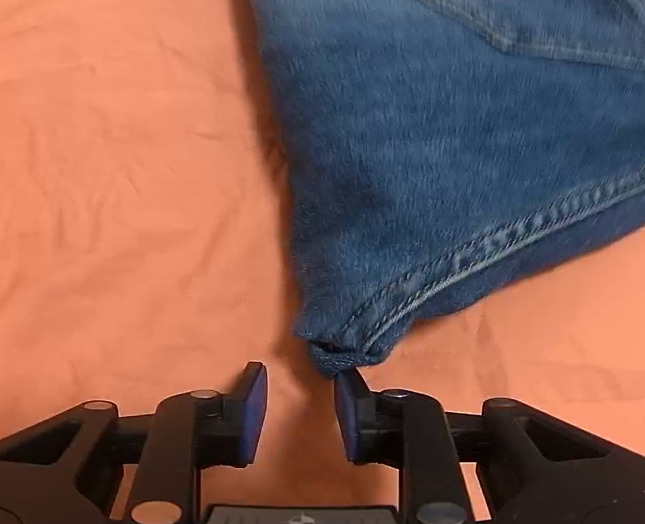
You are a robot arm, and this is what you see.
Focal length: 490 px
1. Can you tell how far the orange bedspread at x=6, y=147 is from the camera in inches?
6.5
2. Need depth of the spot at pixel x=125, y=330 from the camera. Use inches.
5.8
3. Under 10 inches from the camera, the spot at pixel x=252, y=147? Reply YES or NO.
YES
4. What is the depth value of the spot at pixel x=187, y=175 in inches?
6.7
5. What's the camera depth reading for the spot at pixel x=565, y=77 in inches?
6.8
